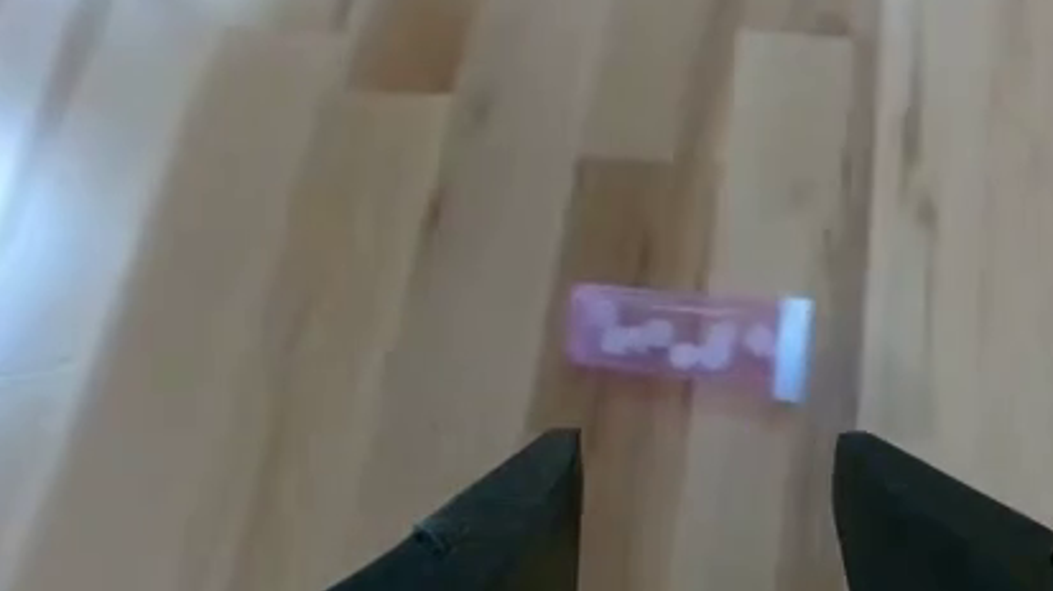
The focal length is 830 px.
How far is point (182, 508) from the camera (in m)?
0.23
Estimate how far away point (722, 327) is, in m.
0.23
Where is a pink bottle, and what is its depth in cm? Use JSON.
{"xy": [692, 342], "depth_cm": 22.5}
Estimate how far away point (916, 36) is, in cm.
25.5
